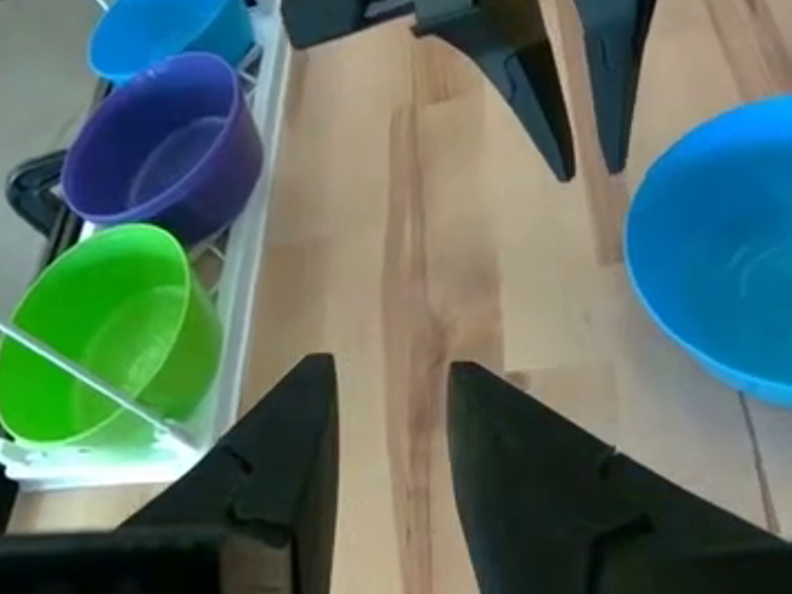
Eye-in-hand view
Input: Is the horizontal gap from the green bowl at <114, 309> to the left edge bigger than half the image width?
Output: No
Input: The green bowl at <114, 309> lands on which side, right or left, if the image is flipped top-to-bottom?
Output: Left
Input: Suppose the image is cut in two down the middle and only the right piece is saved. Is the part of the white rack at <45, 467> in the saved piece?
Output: No
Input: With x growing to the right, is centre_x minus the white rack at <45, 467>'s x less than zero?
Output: No
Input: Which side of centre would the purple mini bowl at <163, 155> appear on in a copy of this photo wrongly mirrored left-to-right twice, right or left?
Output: Left
